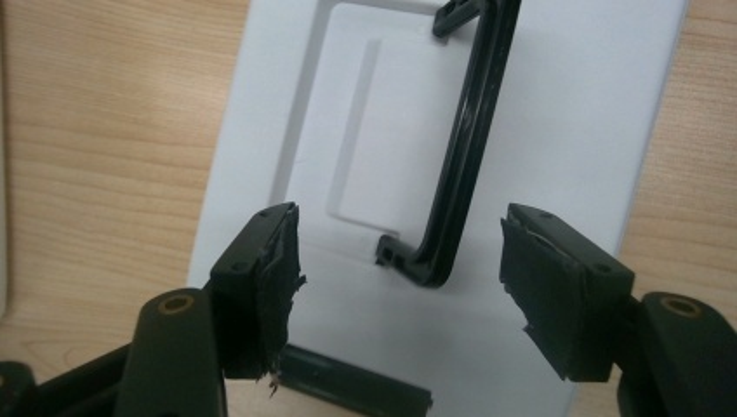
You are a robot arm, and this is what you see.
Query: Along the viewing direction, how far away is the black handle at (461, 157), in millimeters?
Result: 117 mm
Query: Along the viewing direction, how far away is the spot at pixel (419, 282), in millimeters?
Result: 126 mm
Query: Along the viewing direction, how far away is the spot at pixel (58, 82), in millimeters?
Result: 222 mm
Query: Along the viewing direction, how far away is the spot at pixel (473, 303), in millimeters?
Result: 156 mm
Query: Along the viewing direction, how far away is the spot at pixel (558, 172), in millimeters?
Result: 152 mm
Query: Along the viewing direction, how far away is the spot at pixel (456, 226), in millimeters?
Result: 118 mm
